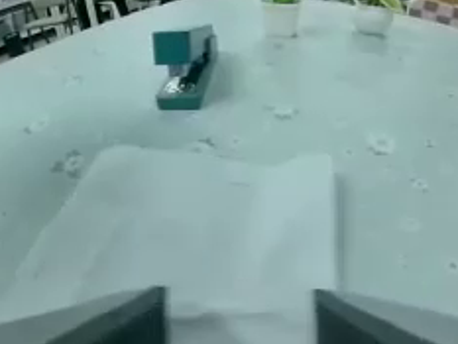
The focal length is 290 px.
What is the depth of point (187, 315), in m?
0.112
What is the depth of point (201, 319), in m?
0.110
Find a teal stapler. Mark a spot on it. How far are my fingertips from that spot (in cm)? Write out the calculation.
Where the fingertips would meet: at (218, 283), depth ~ 10.7 cm
Teal stapler: at (187, 52), depth ~ 21.6 cm
Forward = object depth - fingertip depth = 21.6 - 10.7 = 10.9 cm
Right of the fingertips ~ -3.0 cm
Down from the fingertips ~ -12.3 cm
Distance = sqrt(forward**2 + right**2 + down**2) = sqrt(10.9**2 + (-3.0)**2 + (-12.3)**2) = 16.7 cm
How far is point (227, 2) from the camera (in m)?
0.592
